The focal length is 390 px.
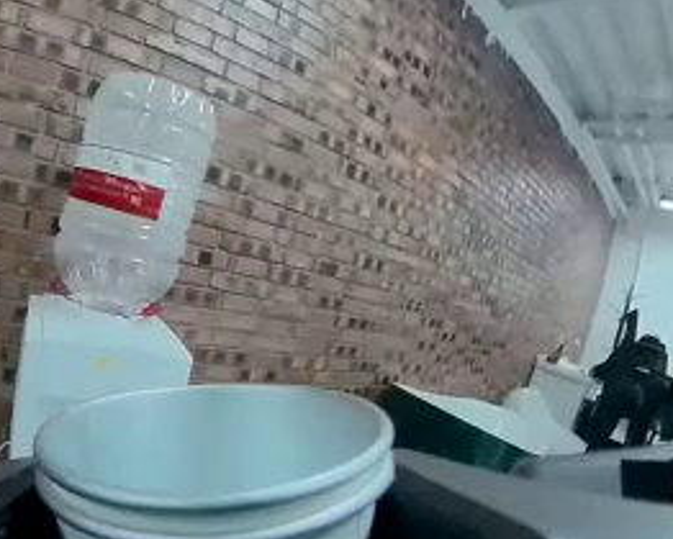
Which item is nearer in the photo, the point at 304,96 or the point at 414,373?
the point at 304,96

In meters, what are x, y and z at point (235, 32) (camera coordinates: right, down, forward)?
(-0.259, -0.691, 0.993)

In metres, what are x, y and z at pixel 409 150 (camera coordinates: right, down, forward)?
(0.303, -0.476, 1.569)

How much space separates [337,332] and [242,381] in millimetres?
421

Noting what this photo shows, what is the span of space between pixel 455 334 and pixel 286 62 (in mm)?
1594

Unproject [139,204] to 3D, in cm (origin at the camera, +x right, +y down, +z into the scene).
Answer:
(-31.2, -11.0, 56.5)

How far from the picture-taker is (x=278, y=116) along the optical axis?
3.741 ft

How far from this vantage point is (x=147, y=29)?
0.826 m

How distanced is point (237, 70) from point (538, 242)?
7.753 ft

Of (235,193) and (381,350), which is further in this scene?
(381,350)

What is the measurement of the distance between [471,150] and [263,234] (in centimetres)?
122.6

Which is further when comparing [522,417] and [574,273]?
[574,273]

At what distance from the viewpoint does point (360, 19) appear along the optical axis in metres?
1.295

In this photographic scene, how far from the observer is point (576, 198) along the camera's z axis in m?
3.154

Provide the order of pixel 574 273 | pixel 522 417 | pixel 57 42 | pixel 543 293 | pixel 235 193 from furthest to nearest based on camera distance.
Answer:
pixel 574 273 > pixel 543 293 > pixel 522 417 > pixel 235 193 > pixel 57 42

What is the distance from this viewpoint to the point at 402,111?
4.938 ft

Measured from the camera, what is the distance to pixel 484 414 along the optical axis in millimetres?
2148

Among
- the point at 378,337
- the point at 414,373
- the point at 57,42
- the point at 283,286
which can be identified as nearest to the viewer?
the point at 57,42

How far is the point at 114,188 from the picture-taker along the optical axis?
0.543m

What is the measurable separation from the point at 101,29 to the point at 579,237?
376.3 cm

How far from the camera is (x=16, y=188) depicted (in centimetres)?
68.6

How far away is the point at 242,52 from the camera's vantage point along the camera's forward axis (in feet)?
3.351

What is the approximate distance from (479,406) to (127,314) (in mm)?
2091
